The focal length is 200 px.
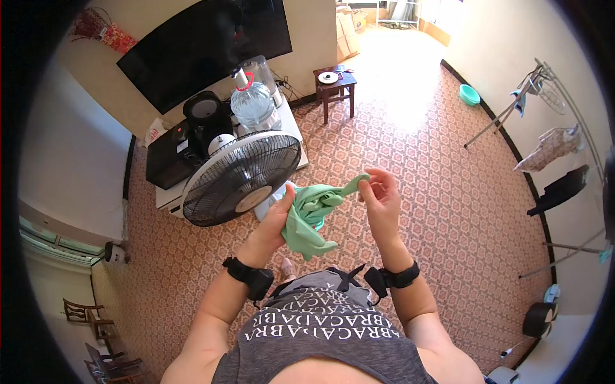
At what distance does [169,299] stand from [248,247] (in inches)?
78.98

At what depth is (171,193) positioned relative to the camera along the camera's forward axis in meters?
1.192

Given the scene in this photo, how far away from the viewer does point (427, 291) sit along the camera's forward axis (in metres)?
0.319

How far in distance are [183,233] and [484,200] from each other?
9.484 feet

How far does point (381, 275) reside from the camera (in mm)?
351

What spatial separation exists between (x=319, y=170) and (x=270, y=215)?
1.244 metres

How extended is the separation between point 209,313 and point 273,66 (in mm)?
1614

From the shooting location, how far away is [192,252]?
1.485 meters

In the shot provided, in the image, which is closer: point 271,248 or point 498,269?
point 271,248

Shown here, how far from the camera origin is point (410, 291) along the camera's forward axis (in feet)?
1.052

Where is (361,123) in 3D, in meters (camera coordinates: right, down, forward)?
(0.394, -0.675, 1.707)

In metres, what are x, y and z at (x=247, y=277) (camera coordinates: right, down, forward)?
(-0.137, 0.155, 0.334)

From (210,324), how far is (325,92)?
1.629 metres

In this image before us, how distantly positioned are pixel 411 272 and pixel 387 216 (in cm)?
12.4

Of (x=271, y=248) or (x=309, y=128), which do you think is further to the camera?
(x=309, y=128)

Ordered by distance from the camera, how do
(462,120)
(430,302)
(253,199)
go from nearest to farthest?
(430,302) → (253,199) → (462,120)

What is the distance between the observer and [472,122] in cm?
164.6

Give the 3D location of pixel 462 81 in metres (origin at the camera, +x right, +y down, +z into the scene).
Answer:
(2.063, -1.654, 1.899)

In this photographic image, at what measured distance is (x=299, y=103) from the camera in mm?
1790

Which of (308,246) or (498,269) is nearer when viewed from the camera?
(308,246)

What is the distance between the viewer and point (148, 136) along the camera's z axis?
1112mm

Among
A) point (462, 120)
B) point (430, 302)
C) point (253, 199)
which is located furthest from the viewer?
point (462, 120)

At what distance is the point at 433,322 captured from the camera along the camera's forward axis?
269mm
